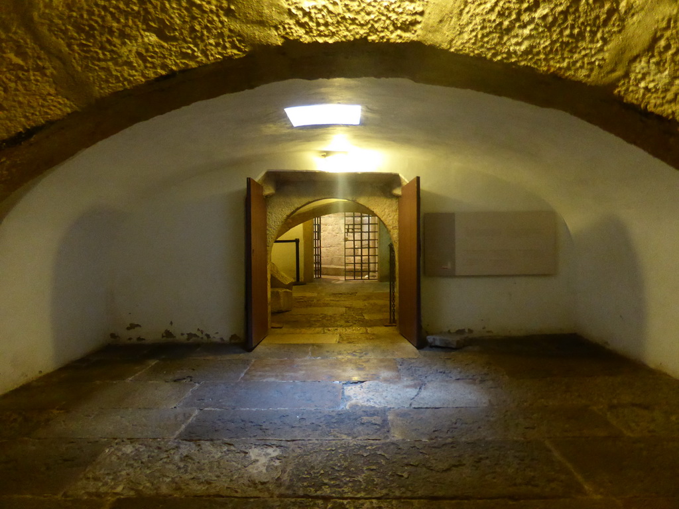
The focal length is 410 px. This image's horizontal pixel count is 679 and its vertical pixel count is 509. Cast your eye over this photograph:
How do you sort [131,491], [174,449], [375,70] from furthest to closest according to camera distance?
[174,449] > [131,491] > [375,70]

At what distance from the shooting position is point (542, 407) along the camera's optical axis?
2.89 meters

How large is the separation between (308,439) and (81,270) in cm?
325

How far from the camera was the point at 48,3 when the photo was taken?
1315 mm

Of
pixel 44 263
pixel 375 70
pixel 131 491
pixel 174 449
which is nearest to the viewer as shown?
pixel 375 70

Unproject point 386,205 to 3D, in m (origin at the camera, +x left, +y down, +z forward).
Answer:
(-0.61, -0.64, 5.34)

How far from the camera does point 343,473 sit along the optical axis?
6.98 ft

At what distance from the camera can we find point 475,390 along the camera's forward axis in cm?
327

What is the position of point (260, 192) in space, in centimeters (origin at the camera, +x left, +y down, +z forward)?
(93, -74, 487)

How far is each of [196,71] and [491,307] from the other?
14.4 ft

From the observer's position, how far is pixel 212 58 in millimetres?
1378

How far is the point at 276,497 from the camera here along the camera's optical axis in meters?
1.94

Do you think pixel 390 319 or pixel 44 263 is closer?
pixel 44 263

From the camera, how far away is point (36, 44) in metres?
1.33

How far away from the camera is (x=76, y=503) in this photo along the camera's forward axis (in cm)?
192

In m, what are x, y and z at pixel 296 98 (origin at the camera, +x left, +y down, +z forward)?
(0.31, -1.12, 2.93)

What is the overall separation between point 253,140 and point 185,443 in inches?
106

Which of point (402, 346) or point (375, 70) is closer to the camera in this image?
point (375, 70)

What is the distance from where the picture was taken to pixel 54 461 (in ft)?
7.47

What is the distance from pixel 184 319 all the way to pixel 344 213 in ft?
34.3

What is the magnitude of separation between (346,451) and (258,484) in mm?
533

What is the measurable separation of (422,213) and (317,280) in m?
7.70

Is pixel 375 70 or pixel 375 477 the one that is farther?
pixel 375 477
